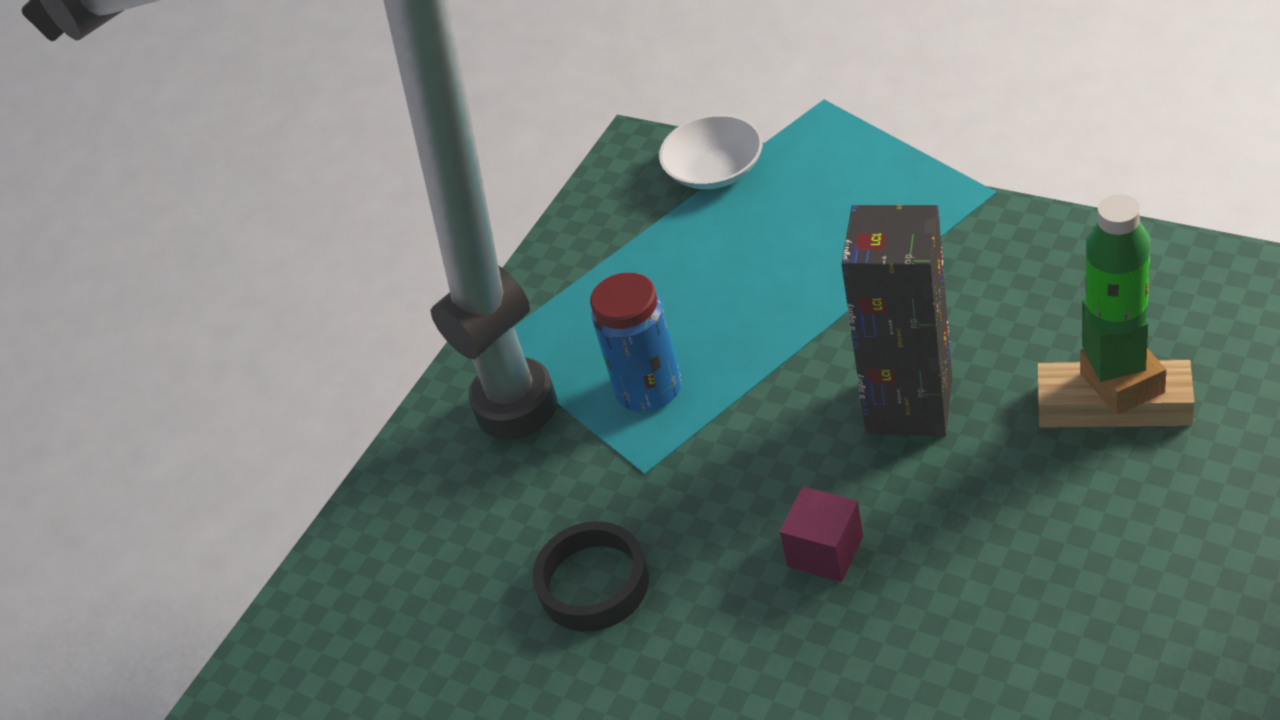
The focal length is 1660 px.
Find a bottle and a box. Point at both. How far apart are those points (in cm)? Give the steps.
Bottle: at (1117, 267), depth ≈ 124.9 cm
Box: at (898, 318), depth ≈ 131.5 cm
Difference in the image plane ≈ 15.9 cm
Depth difference = 131.5 − 124.9 = 6.6 cm
Distance = √(difference in the image plane² + depth difference²) = √(15.9² + 6.6²) = 17.2 cm
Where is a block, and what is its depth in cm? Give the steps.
Pixel: (822, 534)
Edge pixels: (810, 573), (832, 494)
Span in the image = √((832 − 810)² + (573 − 494)²) = 82 px
Physical span ≈ 6.6 cm
Depth = focal length × physical span / span in the image = 1660 × 6.6 / 82 = 133.6 cm
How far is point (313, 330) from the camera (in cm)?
257.6
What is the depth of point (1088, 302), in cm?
130.1
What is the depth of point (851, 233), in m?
1.30
